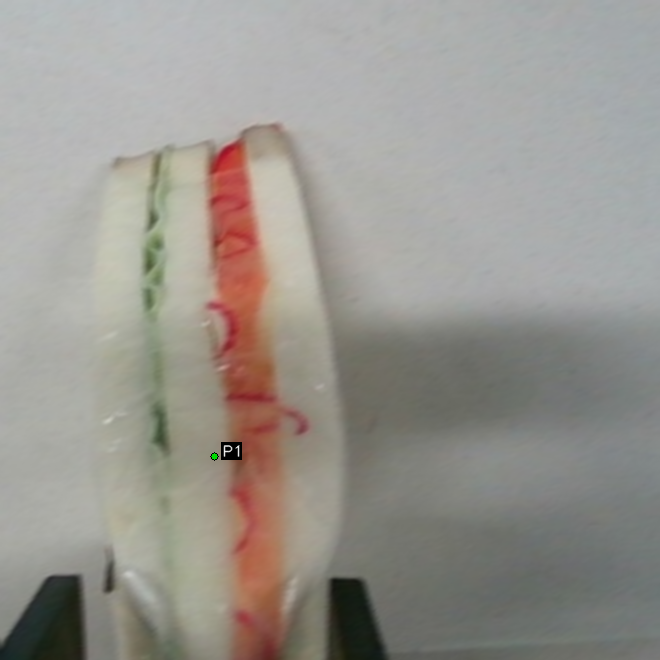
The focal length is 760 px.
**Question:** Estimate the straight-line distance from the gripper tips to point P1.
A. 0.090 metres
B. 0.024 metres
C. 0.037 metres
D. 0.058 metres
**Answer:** C. 0.037 metres

